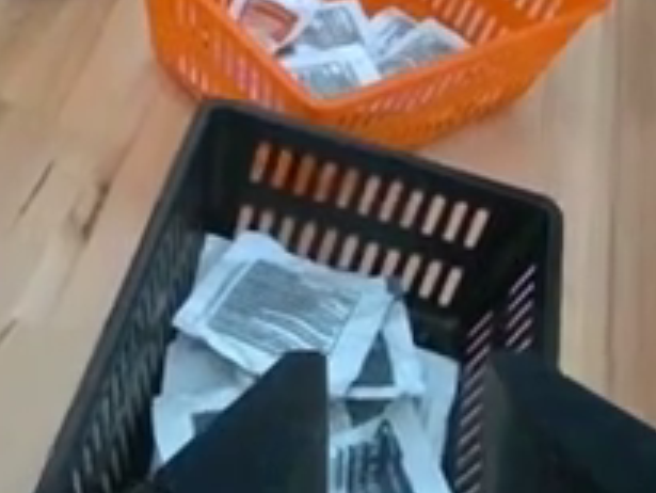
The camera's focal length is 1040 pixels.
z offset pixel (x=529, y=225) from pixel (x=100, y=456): 2.6 inches.
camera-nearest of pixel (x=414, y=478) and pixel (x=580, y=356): Pixel (x=414, y=478).
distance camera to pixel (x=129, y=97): 15.2 inches.
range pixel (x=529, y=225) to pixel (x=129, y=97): 6.3 inches.
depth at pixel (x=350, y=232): 13.0 inches.
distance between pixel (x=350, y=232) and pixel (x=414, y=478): 3.2 inches.
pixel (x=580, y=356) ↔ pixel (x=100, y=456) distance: 6.9 inches.
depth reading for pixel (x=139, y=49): 15.9 inches.
